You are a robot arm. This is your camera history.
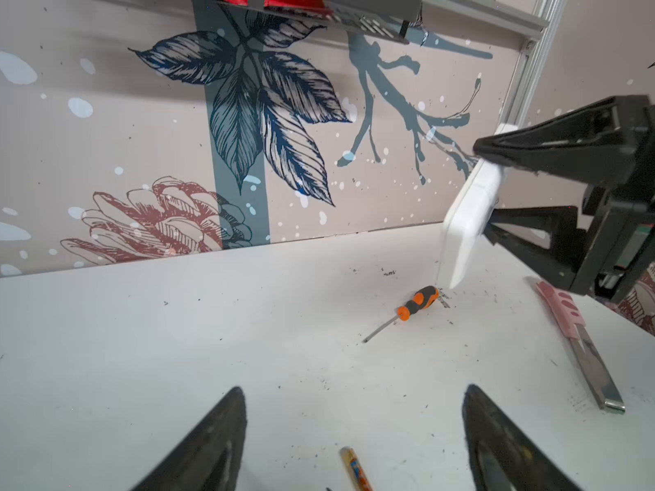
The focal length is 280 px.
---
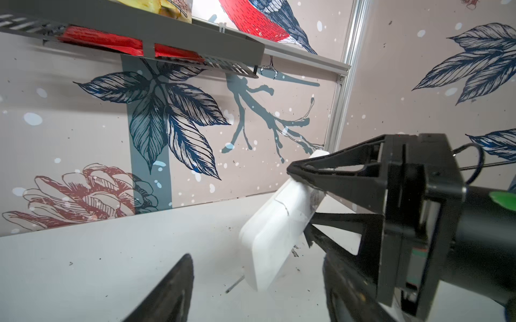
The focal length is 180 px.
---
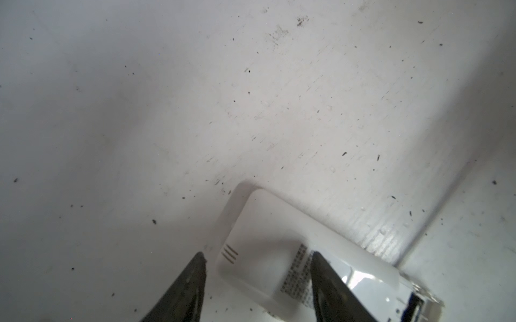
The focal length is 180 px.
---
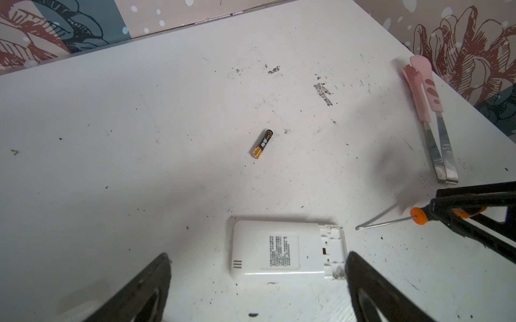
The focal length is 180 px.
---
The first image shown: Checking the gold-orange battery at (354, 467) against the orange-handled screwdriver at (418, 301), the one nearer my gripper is the gold-orange battery.
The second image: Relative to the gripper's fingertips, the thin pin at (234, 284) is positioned 3.5 cm left, 22.9 cm down and 12.2 cm forward.
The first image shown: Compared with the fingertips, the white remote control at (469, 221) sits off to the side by 6.3 cm right.
